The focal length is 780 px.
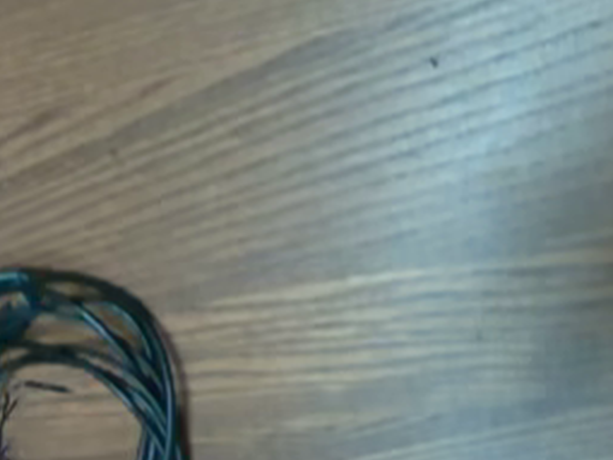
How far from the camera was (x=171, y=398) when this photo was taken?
16.74 inches

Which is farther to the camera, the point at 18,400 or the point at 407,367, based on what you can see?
the point at 18,400

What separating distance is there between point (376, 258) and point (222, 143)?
99 millimetres

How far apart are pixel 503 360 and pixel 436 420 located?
0.05 metres

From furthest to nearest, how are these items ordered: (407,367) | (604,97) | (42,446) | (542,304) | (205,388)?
(42,446), (205,388), (407,367), (542,304), (604,97)

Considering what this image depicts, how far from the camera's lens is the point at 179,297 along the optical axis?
0.43 meters

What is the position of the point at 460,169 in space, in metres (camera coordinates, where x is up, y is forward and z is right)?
(0.029, 0.366, 0.074)

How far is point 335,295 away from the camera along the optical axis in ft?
1.30

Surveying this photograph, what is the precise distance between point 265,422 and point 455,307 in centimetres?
12.0

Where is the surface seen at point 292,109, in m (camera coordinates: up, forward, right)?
(0.061, 0.390, -0.006)

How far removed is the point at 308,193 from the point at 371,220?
35mm

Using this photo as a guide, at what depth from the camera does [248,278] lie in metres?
0.41

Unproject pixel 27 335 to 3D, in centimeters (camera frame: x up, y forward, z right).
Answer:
(-5.8, 46.4, -15.5)

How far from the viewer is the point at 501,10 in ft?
1.14

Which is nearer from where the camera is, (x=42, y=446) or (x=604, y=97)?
(x=604, y=97)

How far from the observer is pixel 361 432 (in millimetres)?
404

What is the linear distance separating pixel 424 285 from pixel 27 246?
22.6cm

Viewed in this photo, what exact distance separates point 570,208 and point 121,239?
237 millimetres

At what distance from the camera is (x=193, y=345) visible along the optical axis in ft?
1.41

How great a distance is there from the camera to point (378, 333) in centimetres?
39.3

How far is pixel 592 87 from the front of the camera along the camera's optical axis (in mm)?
339

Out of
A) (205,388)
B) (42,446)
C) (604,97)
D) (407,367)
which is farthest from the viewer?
(42,446)

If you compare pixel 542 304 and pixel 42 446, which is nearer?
pixel 542 304
